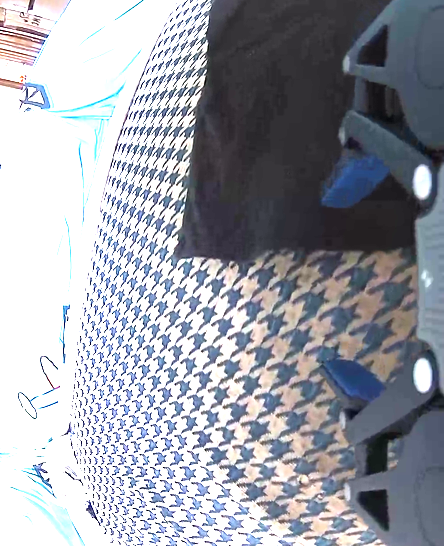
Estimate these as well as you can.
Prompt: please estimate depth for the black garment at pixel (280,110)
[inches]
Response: roughly 8.0 inches

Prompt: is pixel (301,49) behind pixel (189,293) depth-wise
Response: no

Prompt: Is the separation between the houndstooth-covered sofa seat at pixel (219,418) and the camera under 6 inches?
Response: no

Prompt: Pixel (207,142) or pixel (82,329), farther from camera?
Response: pixel (82,329)

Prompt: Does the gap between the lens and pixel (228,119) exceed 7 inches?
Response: yes

